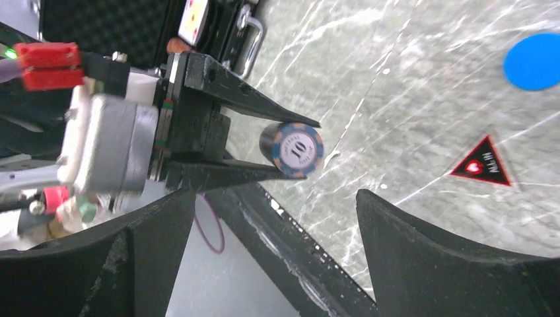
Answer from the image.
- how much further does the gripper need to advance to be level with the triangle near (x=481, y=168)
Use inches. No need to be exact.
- 4in ahead.
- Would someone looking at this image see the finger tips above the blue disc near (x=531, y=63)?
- No.
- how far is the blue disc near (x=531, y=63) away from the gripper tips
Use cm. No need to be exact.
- approx 28cm
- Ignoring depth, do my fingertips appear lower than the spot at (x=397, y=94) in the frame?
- Yes.
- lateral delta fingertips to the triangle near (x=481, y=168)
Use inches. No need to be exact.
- About 8in right, I think.
